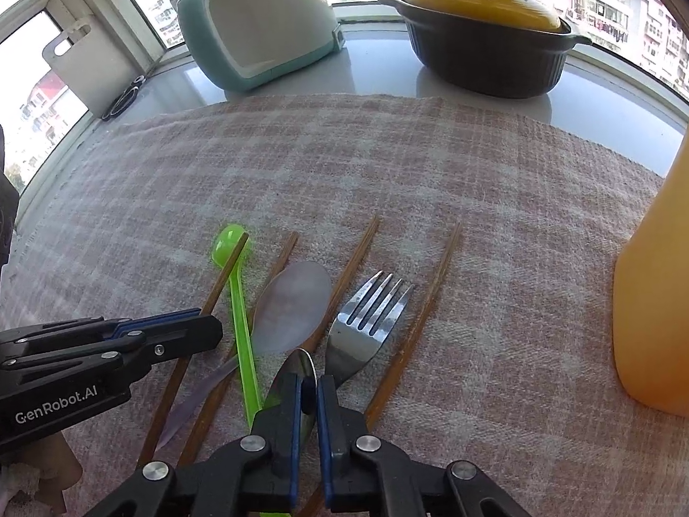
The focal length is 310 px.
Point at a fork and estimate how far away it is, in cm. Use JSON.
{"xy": [366, 320], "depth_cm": 13.8}
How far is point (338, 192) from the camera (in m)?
0.185
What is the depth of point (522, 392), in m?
0.112
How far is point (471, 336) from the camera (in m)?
0.129
